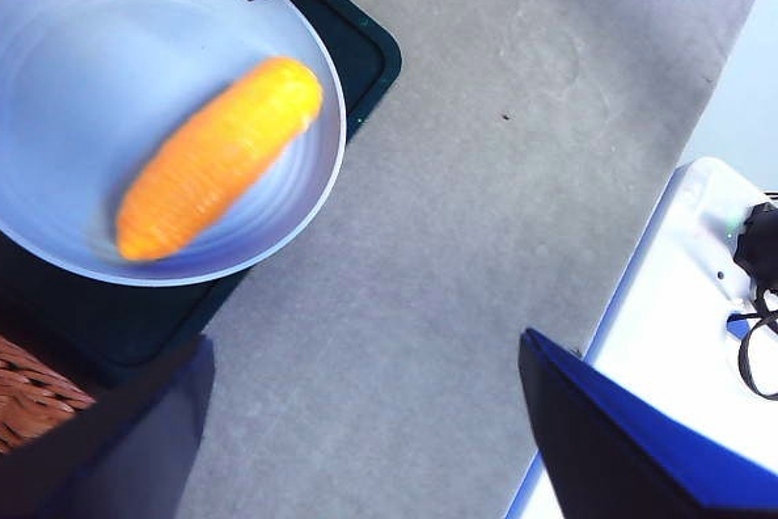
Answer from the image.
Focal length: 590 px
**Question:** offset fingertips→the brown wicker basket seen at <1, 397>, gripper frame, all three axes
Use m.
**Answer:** Left: 0.161 metres, down: 0.099 metres and forward: 0.110 metres.

